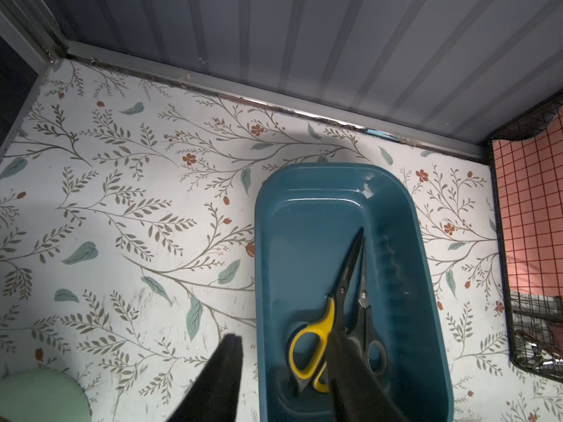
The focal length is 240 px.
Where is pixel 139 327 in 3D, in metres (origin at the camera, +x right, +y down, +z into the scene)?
(-0.140, 0.108, 0.234)

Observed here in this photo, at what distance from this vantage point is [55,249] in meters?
0.241

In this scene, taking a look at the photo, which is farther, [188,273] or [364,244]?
[364,244]

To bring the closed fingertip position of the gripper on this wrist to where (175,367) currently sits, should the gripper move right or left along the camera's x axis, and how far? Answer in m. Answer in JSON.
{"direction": "left", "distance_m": 0.103}

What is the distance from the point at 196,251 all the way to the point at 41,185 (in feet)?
0.587

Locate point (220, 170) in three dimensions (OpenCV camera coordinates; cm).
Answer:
(-7.4, -4.6, 29.0)

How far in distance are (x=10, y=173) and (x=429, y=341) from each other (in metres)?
0.456

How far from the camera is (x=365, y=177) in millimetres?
264

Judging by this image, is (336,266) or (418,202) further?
(418,202)

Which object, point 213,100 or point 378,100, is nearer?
point 213,100

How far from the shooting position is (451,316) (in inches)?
11.36

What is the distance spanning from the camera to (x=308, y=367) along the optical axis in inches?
9.51

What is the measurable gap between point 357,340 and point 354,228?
117 millimetres

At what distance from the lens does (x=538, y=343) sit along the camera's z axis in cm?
28.7

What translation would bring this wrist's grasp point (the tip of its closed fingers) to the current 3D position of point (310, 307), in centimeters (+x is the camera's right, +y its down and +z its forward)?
(3.2, 4.9, 16.7)

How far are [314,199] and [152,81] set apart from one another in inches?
10.06

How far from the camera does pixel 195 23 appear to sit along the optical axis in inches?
11.19

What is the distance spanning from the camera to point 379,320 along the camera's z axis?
270mm

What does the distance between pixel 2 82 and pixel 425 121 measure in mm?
571

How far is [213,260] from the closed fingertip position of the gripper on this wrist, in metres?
0.183

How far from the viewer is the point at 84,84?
11.48 inches

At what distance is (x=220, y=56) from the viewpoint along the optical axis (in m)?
0.320

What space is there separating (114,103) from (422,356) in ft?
1.411

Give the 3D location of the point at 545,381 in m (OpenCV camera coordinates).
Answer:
(0.317, 0.191, 0.285)

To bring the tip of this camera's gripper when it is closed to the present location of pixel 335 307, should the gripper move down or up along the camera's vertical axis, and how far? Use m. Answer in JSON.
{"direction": "down", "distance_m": 0.049}
